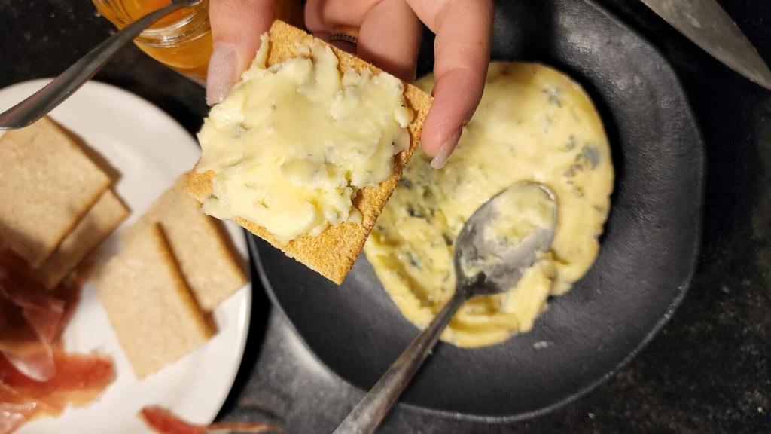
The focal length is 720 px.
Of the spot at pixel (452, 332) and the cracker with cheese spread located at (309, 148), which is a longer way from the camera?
the spot at pixel (452, 332)
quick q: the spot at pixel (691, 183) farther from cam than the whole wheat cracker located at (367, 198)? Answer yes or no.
yes
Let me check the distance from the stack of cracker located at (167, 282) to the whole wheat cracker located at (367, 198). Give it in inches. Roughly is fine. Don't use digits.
four inches
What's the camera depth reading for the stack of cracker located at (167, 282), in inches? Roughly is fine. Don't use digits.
eleven inches
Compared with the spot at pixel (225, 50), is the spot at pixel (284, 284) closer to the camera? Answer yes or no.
no
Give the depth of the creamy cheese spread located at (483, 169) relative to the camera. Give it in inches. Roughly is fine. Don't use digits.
eleven inches
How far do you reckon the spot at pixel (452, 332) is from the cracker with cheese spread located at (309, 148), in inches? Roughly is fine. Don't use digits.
four inches
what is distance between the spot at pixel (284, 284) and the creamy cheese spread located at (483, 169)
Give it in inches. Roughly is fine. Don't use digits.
three inches
